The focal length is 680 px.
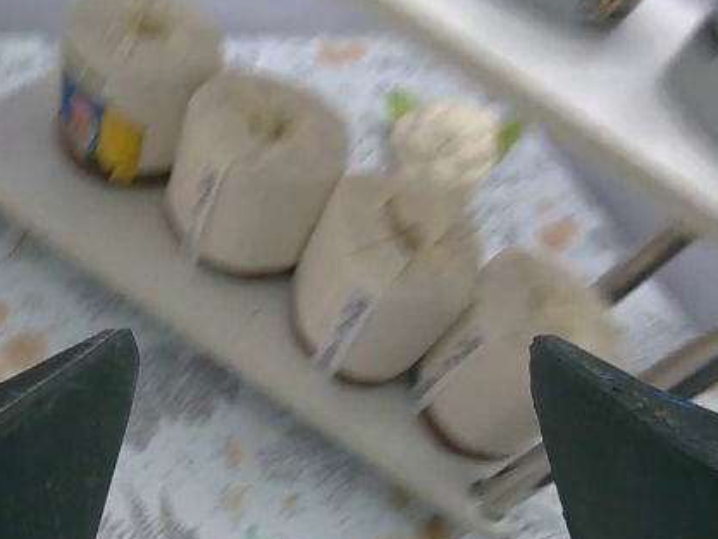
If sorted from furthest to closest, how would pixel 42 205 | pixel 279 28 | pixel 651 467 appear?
1. pixel 279 28
2. pixel 42 205
3. pixel 651 467

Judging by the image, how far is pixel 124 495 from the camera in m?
0.449

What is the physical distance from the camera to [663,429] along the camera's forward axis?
0.300ft

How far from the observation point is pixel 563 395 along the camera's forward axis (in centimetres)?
12.9

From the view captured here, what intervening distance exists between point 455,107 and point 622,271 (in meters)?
0.301

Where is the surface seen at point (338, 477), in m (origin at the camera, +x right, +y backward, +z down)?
(-0.016, -0.517, 0.159)

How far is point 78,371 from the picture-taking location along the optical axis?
0.384 feet

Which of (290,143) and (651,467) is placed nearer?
(651,467)

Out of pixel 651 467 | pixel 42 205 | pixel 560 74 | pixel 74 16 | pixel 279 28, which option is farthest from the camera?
pixel 279 28

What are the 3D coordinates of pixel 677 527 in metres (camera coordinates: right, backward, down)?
(0.040, -0.087, 0.033)

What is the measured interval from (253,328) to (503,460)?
20.7cm

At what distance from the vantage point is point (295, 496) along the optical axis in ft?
1.621

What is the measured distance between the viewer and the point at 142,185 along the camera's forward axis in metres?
0.523

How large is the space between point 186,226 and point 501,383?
246mm

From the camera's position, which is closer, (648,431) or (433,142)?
(648,431)

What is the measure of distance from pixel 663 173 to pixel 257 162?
0.814 feet

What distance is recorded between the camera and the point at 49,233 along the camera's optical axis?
47.6cm

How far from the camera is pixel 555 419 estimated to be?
0.443 feet

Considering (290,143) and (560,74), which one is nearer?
(560,74)

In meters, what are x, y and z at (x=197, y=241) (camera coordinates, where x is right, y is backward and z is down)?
(-0.116, -0.482, -0.020)

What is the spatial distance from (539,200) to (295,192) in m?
0.479

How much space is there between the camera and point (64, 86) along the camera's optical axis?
471 mm
